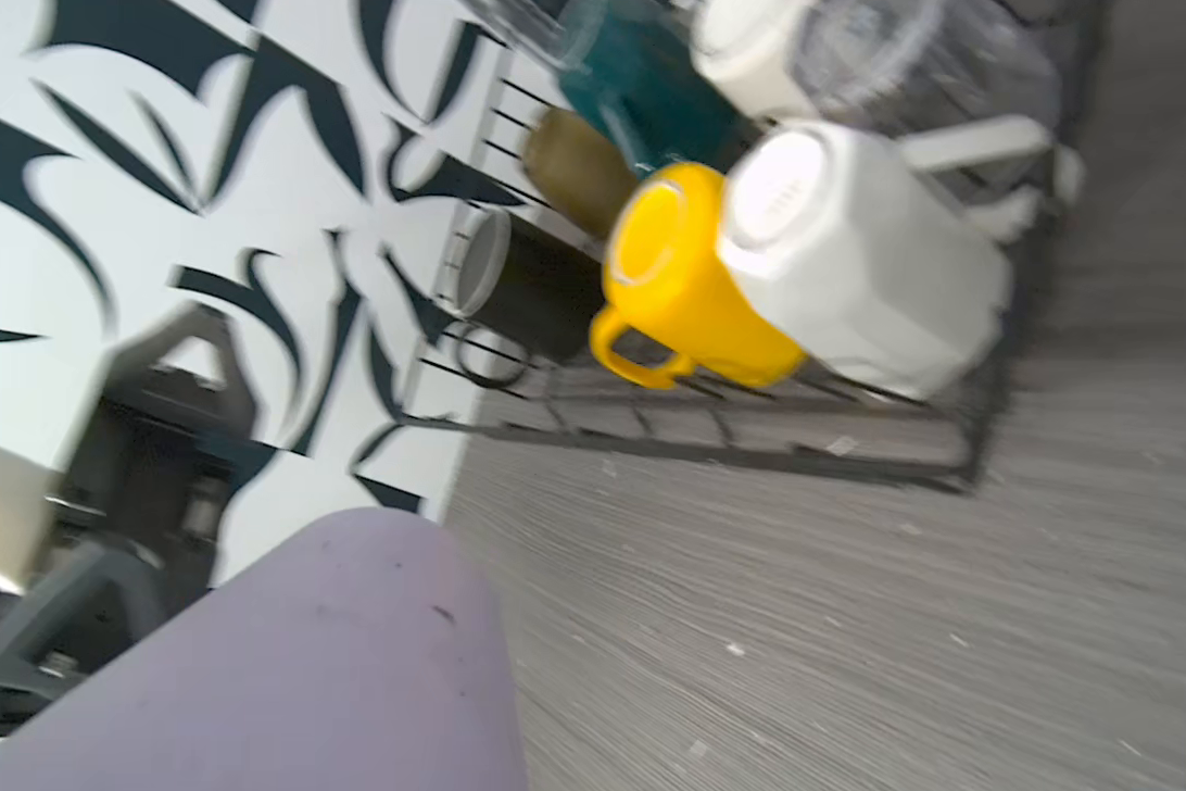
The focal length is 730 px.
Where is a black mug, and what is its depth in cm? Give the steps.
Pixel: (519, 285)
Opposite edges: (496, 333), (547, 233)
Span in pixels = √((547 − 496)² + (333 − 233)²) = 112 px
Real span ≈ 7.2 cm
Depth = focal length × real span ÷ span in pixels = 730 × 7.2 ÷ 112 = 46.9 cm
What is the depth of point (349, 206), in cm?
69.2
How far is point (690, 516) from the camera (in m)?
0.463
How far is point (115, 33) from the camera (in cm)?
58.1
